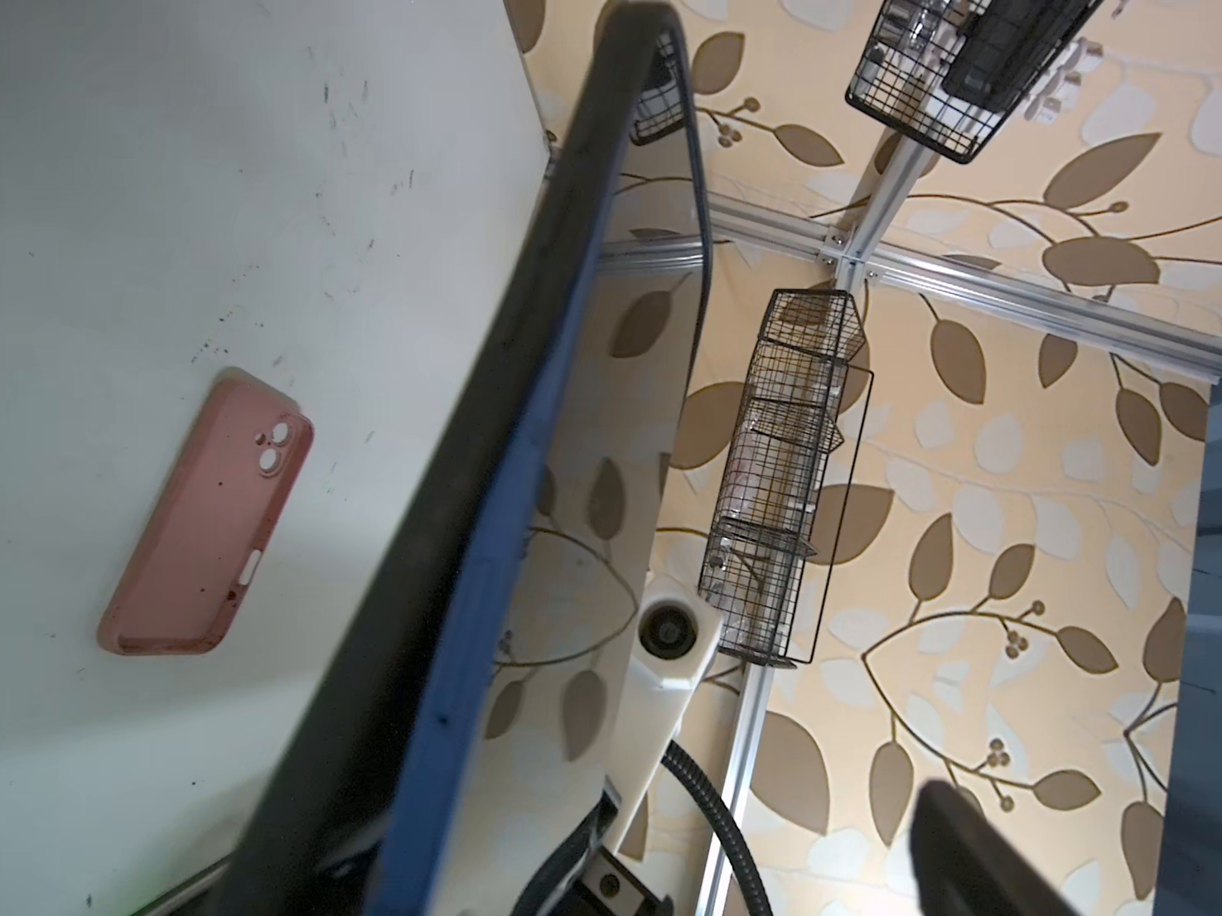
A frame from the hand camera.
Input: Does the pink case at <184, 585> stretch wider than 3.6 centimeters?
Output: yes
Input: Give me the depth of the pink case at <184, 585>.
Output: 32.0 centimeters
